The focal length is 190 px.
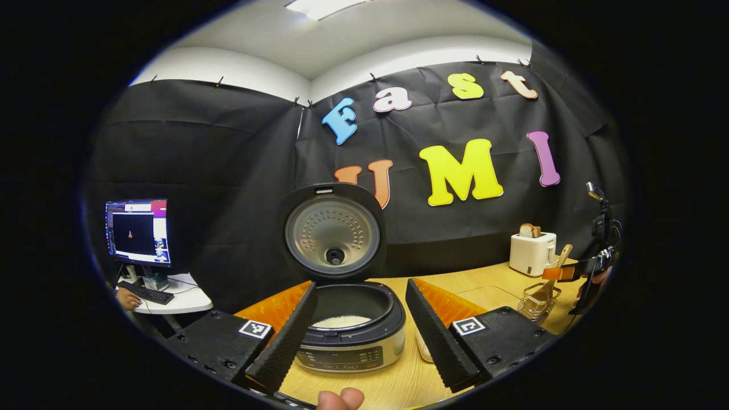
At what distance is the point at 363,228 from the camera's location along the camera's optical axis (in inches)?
14.16

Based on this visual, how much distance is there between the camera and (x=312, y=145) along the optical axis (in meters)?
1.025

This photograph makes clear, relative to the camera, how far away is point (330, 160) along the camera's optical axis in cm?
98.5

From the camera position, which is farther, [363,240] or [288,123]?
[288,123]

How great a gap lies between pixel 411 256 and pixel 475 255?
0.292m

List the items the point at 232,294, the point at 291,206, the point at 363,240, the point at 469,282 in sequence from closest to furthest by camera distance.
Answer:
the point at 291,206 → the point at 363,240 → the point at 469,282 → the point at 232,294

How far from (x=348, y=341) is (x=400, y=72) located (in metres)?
1.307

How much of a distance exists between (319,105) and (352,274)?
1.225 meters

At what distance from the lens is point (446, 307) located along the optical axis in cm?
8.8

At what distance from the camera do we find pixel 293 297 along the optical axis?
0.365ft

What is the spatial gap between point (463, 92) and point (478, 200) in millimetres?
616

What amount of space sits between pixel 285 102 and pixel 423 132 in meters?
0.942

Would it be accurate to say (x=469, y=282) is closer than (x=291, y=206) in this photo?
No

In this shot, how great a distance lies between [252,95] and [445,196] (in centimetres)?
127.0

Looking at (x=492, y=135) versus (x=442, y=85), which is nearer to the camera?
(x=492, y=135)

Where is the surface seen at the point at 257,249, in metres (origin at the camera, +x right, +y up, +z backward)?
(-0.545, -0.248, -0.800)

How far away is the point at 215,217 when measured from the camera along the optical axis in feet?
2.147

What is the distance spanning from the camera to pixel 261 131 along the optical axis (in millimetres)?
850

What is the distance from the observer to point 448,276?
653 mm

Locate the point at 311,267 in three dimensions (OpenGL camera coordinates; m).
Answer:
(-0.114, -0.154, -0.371)

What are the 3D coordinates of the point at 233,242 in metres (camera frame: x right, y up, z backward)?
(-0.637, -0.201, -0.711)

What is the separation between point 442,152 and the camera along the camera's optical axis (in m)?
0.699

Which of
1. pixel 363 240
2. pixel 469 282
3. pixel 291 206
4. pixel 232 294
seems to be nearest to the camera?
pixel 291 206
